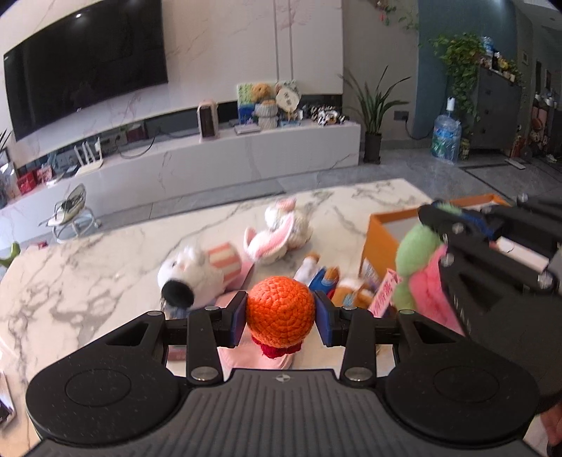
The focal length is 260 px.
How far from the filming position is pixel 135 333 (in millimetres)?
80

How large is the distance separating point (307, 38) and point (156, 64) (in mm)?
982

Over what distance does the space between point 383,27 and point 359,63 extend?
41.8 centimetres

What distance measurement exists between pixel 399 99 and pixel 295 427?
235.9 centimetres

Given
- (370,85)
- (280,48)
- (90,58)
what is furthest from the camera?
(370,85)

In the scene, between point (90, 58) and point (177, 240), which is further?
point (90, 58)

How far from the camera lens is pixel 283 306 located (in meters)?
0.125

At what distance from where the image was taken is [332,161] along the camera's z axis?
1691 millimetres

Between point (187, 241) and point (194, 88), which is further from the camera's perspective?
point (194, 88)

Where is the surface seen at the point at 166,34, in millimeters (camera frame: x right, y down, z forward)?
(-702, -1208, 1119)

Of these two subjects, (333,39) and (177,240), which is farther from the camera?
(333,39)

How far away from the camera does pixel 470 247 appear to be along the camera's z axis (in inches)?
4.17

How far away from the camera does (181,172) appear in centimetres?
142.3

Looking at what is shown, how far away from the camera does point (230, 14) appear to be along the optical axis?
1.163m

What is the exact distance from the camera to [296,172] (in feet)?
5.438

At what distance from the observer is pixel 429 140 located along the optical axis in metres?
2.135

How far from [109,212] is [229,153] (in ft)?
2.783

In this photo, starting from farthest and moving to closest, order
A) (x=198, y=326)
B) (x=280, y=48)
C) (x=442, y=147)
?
(x=442, y=147) > (x=280, y=48) > (x=198, y=326)

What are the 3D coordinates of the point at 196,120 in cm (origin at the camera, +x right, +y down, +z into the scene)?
(-56.2, -74.8, 153.4)

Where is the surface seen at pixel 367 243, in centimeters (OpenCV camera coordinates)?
(11.2, 1.1, 33.7)

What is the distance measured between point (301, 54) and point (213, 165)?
0.957m

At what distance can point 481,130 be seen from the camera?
1.859m

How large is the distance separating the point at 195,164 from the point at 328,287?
1346mm
